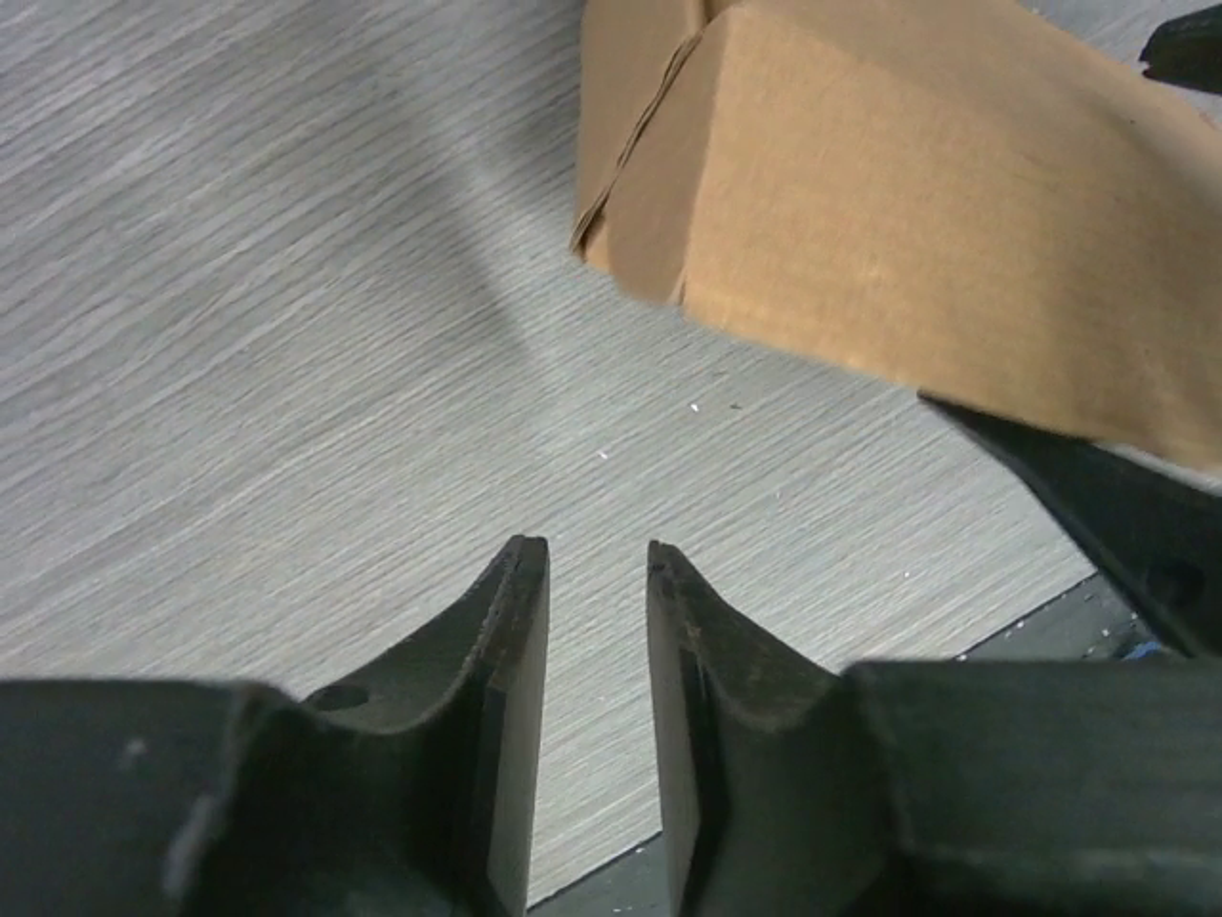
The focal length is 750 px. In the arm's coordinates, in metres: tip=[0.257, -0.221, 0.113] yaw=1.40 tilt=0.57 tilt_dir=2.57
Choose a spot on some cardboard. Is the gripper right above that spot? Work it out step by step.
Cardboard: pixel (927, 195)
Going straight down, the gripper lands at: (523, 415)
Offset right in the picture ≈ 0.051 m
Offset up in the picture ≈ 0.068 m
Picture right, in the arm's axes = (cos(yaw), sin(yaw)) = (cos(1.40), sin(1.40)) = (0.170, 0.985)
Picture up, in the arm's axes = (-sin(yaw), cos(yaw)) = (-0.985, 0.170)
Move = offset right × picture right + offset up × picture up = 0.051 × (0.170, 0.985) + 0.068 × (-0.985, 0.170) = (-0.058, 0.062) m
Target = tip + move = (0.257, -0.221) + (-0.058, 0.062) = (0.199, -0.159) m
Distance to move = √((-0.058)² + 0.062²) = 0.085 m
Lined up (within 0.02 m)? 0.085 ≥ 0.02, so no
